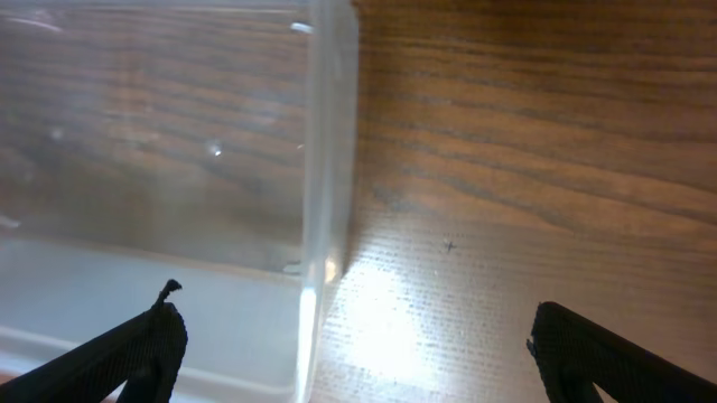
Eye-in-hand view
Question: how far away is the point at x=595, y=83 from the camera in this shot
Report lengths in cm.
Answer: 17.6cm

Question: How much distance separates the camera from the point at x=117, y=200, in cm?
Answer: 25.0cm

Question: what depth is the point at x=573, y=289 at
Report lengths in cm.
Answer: 19.9cm

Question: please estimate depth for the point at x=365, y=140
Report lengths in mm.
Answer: 205mm

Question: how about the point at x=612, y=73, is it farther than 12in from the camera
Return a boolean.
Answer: false

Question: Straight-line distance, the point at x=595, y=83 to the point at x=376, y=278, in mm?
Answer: 154mm

